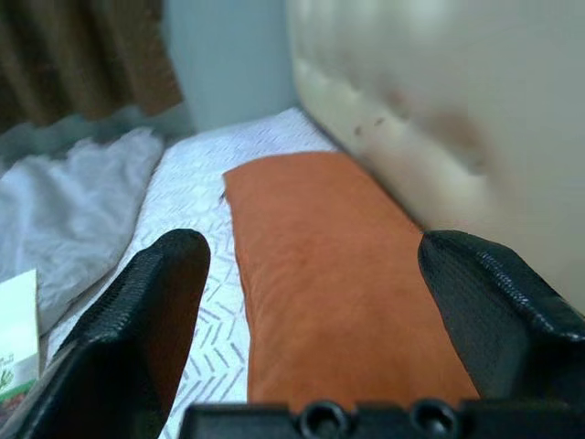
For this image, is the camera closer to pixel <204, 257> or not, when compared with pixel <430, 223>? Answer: yes
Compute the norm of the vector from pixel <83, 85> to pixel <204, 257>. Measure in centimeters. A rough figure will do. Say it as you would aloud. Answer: one hundred one centimetres
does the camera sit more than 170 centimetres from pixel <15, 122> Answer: no
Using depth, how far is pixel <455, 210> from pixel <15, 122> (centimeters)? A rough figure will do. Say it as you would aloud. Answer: one hundred ten centimetres
